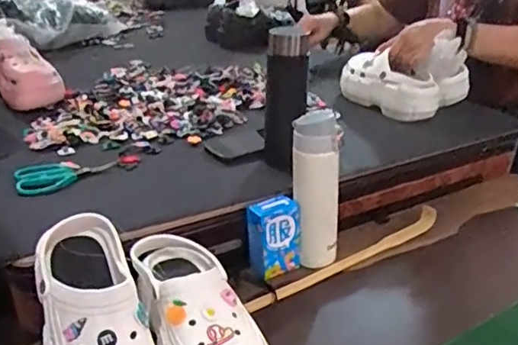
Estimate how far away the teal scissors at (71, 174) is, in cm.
85.1
